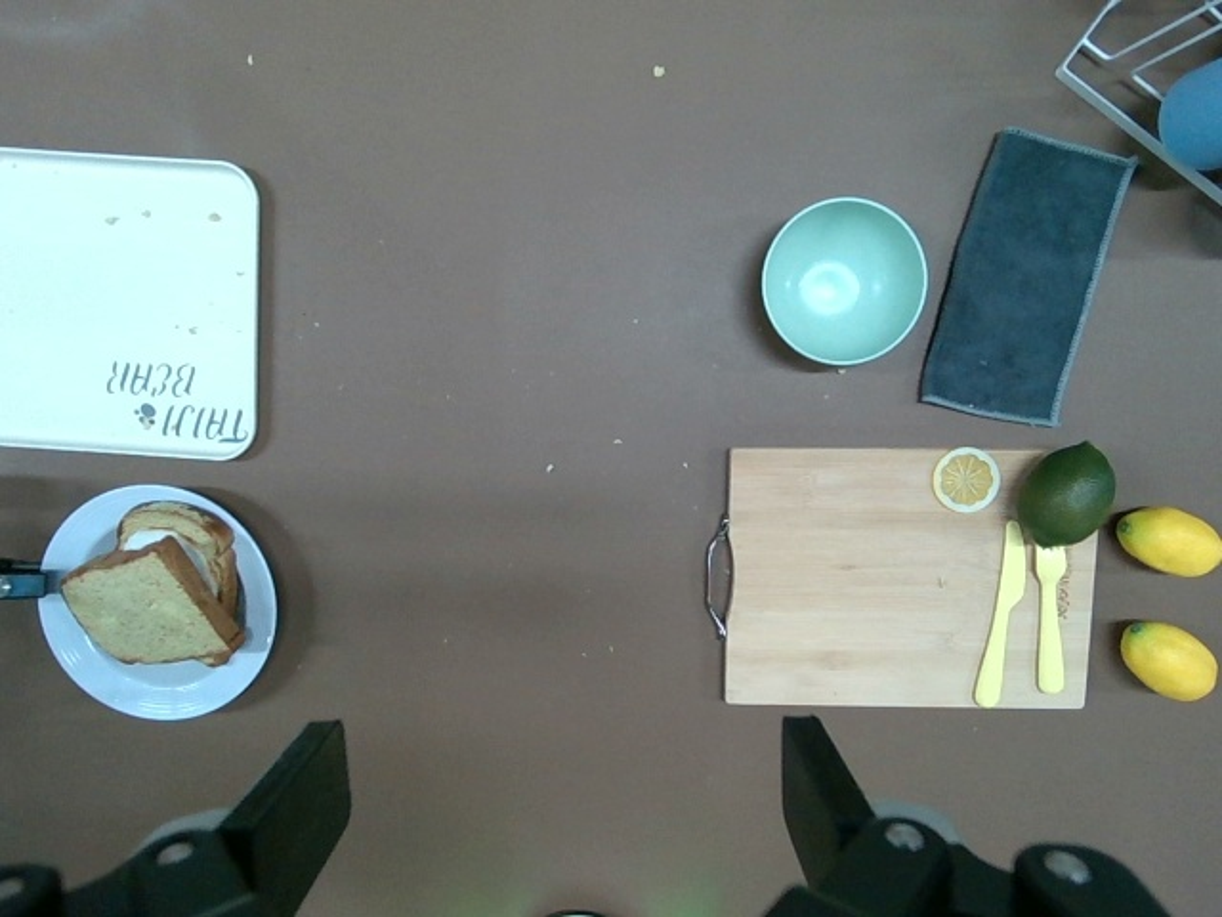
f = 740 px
Does the pale plate at (176, 688) surpass 9.9 centimeters in width?
A. No
B. Yes
Answer:
B.
